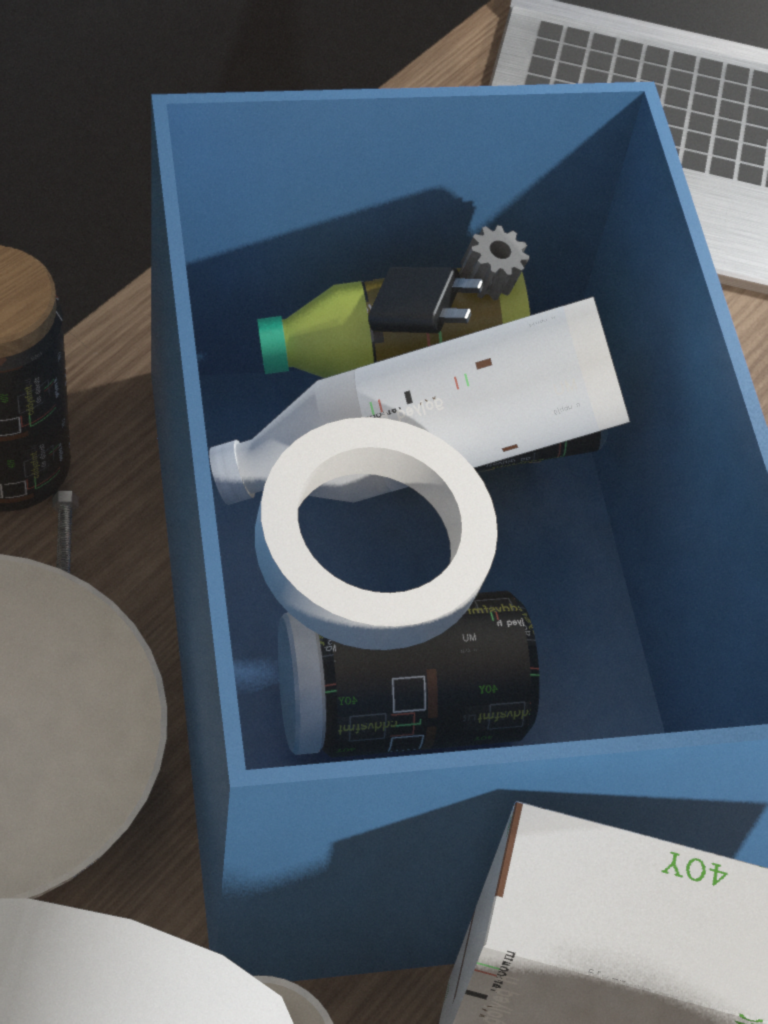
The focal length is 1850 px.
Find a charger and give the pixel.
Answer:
(420,300)

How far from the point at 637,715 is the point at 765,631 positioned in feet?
0.56

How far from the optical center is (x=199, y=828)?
3.013ft

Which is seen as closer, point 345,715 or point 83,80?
point 345,715

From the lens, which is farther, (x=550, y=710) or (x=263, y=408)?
(x=263, y=408)

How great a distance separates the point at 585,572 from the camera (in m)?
1.05

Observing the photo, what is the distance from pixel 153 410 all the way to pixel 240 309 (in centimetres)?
8.3

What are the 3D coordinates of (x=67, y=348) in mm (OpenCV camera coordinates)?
(-188, -97, 1103)

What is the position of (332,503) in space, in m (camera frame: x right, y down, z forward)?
(-0.029, -0.005, 1.056)

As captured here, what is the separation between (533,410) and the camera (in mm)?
878

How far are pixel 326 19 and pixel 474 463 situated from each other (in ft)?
2.68

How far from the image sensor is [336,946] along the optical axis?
34.15 inches

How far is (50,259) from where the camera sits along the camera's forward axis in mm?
1469

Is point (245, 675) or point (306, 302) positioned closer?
point (245, 675)

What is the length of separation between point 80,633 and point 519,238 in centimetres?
32.8

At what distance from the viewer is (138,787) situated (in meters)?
0.90

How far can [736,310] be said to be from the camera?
46.32 inches

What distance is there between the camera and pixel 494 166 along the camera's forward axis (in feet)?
3.24
